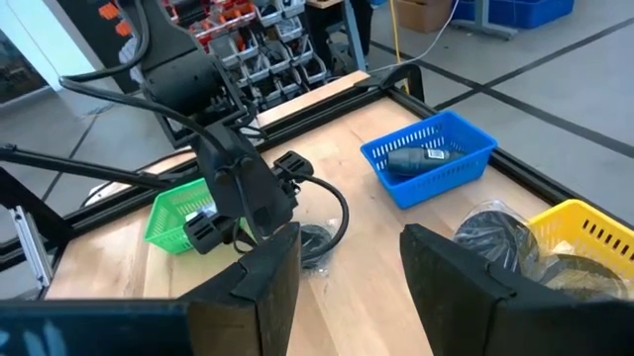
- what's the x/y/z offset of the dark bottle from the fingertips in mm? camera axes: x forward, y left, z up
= [342, -121, 46]
